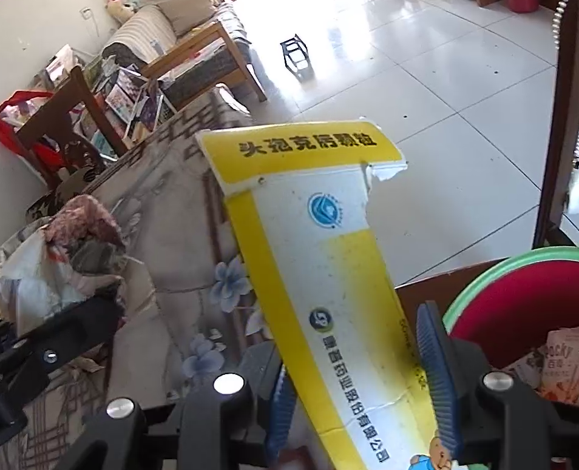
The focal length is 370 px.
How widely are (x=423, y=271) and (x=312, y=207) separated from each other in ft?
3.51

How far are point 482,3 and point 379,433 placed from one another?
2590mm

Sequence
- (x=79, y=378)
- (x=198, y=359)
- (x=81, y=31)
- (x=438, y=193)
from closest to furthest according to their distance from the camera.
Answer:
(x=198, y=359) → (x=79, y=378) → (x=438, y=193) → (x=81, y=31)

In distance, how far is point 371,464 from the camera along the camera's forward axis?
0.09 metres

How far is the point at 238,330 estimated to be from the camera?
0.34 meters

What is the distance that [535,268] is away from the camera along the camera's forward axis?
31.6 cm

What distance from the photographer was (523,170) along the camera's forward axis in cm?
109.3

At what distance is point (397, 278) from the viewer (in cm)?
111.7

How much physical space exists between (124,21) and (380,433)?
11.311 ft

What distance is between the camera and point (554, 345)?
34.1 cm

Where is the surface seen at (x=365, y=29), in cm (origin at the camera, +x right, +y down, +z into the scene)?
(47.1, -142.2, 226.7)

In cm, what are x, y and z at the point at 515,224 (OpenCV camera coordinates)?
(69.7, -2.9, 101.0)

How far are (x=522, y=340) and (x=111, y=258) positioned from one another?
45.2cm

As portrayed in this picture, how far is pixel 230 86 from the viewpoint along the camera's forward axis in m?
2.19

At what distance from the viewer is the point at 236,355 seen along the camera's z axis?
329mm

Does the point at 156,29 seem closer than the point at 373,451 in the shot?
No

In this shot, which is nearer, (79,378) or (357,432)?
(357,432)

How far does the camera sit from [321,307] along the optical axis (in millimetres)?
93

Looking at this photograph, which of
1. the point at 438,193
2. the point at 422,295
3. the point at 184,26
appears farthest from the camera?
the point at 184,26

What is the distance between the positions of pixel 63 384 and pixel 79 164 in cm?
92.2

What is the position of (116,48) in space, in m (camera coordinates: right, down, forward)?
(-1.083, -1.059, 1.852)

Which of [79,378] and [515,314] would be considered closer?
[515,314]

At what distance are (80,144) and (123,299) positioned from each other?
1174 mm
